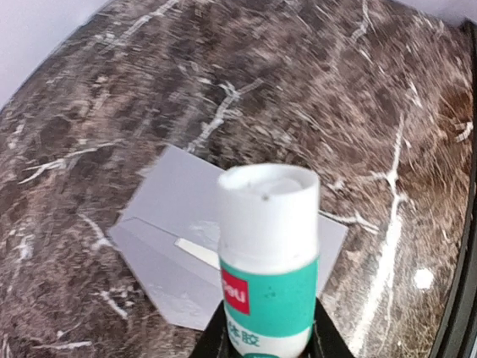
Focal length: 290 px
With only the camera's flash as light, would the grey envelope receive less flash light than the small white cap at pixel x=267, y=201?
Yes
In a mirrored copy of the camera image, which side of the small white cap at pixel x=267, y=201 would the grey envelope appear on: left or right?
Right
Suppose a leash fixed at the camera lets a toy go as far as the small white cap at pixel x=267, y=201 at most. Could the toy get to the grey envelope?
No
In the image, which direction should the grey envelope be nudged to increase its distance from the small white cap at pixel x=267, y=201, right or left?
Left
